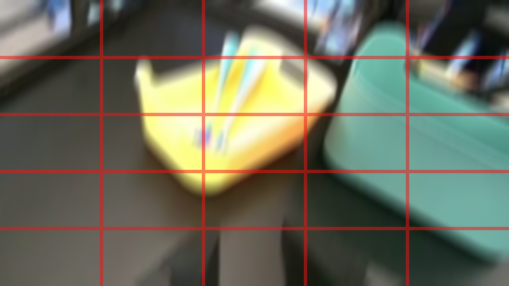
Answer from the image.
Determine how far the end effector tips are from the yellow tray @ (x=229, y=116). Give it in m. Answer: 0.323 metres.
